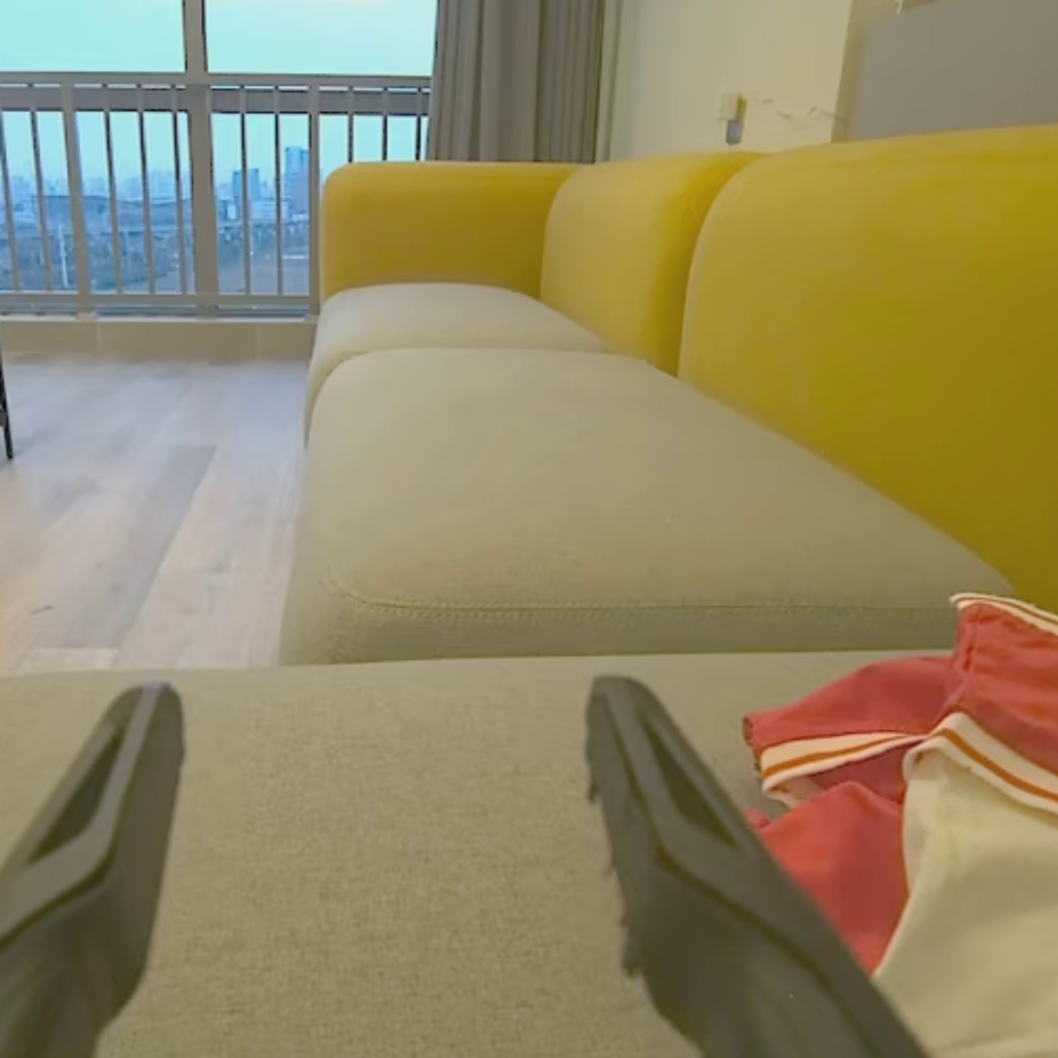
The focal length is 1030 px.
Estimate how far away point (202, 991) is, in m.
0.32
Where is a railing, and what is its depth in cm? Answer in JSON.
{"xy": [118, 217], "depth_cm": 400.1}
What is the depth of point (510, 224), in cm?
288.2
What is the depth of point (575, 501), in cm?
87.4
